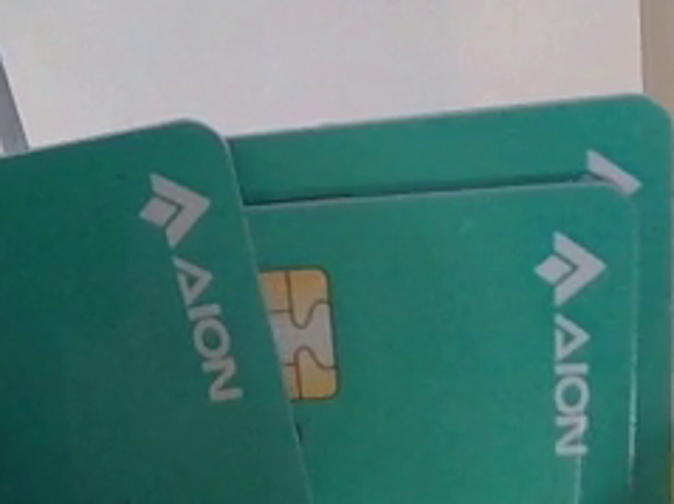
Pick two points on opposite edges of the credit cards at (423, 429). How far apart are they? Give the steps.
Real span ≈ 2.5 cm
Edge pixels: (299, 437), (628, 418)
Span in pixels = √((628 - 299)² + (437 - 418)²) = 330 px
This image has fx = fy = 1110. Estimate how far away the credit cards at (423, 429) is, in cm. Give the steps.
Depth = focal length × real span / span in pixels = 1110 × 2.5 / 330 = 8.4 cm
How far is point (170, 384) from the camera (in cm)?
8.0
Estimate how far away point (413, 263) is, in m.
0.079
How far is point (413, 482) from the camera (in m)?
0.087
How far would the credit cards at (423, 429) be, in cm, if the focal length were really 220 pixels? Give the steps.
Depth = focal length × real span / span in pixels = 220 × 2.5 / 330 = 1.7 cm
